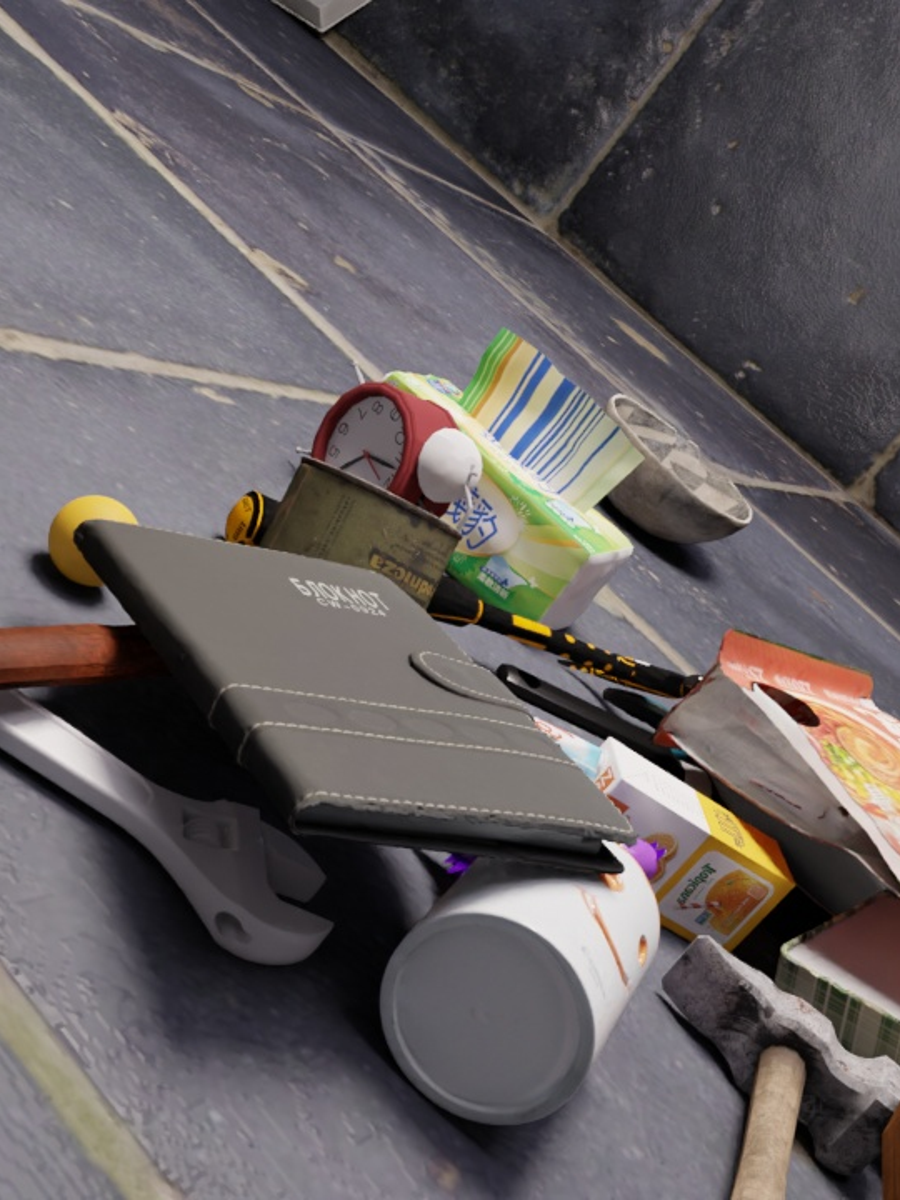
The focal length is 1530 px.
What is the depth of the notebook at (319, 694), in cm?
60.0
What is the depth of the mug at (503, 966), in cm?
57.9
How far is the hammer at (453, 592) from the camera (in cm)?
89.1
